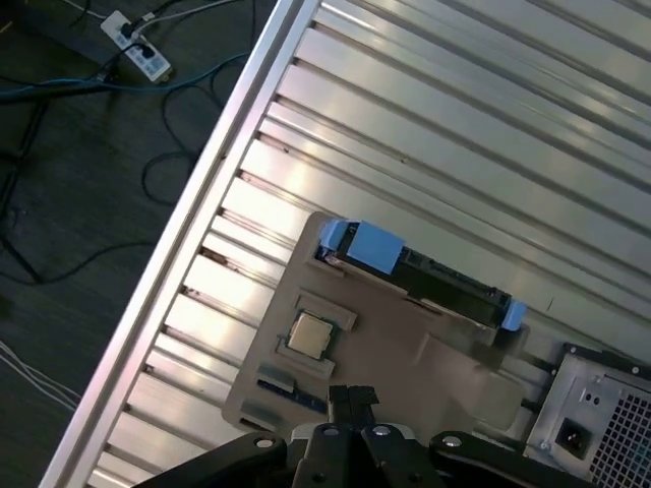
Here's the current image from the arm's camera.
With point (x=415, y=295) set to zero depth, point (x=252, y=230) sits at 0.155 meters.
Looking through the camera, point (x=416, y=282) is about 0.222 meters away.
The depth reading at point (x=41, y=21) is 1.152 meters.
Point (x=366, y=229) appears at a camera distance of 0.218 meters.
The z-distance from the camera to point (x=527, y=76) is 0.389 meters.
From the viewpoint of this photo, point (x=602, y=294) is 0.384 meters away.
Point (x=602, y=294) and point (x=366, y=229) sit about 0.301 meters from each other.
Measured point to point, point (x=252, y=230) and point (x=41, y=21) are 1.254 meters apart.
